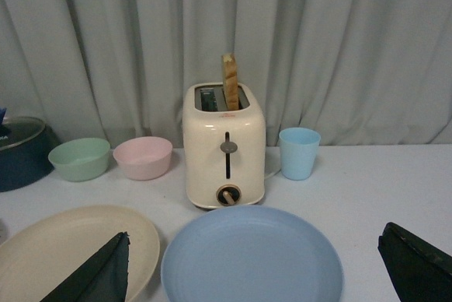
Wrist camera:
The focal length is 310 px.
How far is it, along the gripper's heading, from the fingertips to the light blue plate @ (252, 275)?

19.9 cm

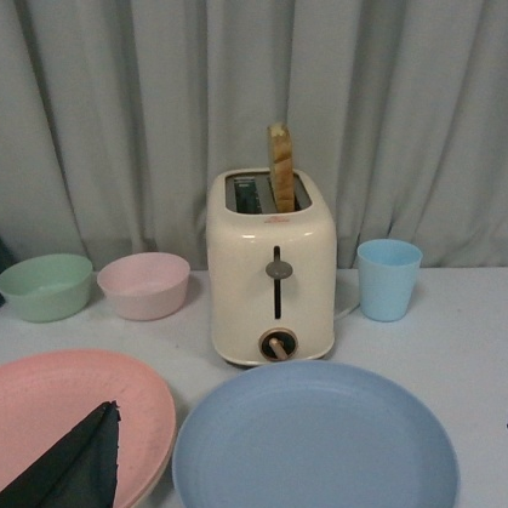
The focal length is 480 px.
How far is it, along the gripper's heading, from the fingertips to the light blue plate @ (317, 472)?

19.6 cm

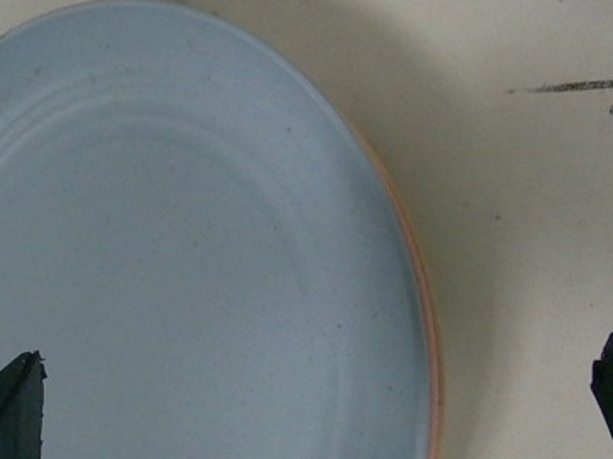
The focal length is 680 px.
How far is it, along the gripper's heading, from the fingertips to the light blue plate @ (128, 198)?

13.5 cm

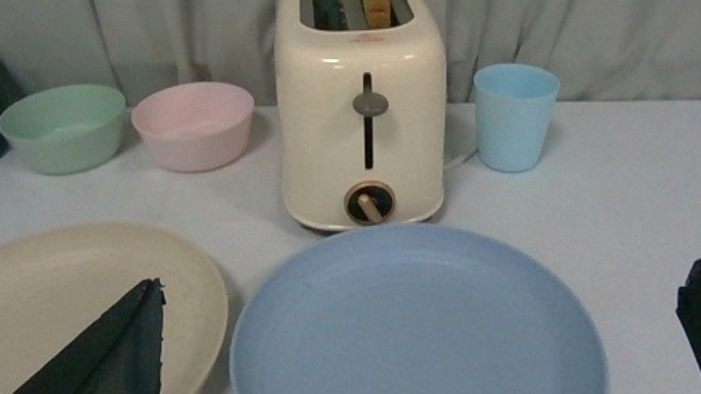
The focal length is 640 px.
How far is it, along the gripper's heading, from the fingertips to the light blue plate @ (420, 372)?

19.6 cm

